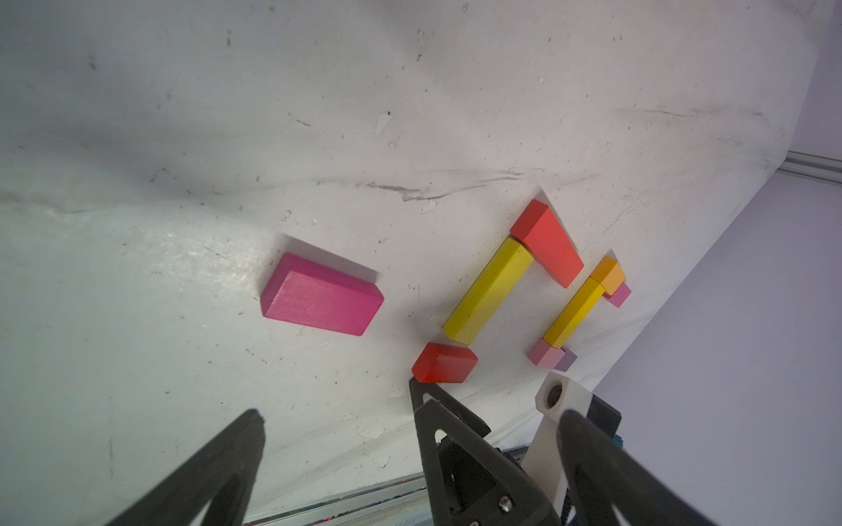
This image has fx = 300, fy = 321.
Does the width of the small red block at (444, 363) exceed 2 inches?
No.
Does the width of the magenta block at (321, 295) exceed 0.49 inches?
Yes.
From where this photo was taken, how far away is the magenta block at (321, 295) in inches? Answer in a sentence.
The magenta block at (321, 295) has a depth from the camera of 6 inches.
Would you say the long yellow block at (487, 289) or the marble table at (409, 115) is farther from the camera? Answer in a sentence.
Measured from the camera, the farther of the long yellow block at (487, 289) and the marble table is the long yellow block.
